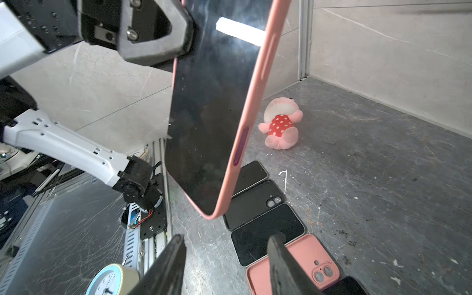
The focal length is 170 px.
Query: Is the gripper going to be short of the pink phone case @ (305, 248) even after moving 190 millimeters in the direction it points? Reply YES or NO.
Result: NO
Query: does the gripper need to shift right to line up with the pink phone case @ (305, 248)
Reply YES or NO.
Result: YES
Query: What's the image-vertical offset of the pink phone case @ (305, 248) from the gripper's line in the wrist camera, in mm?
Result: down 214
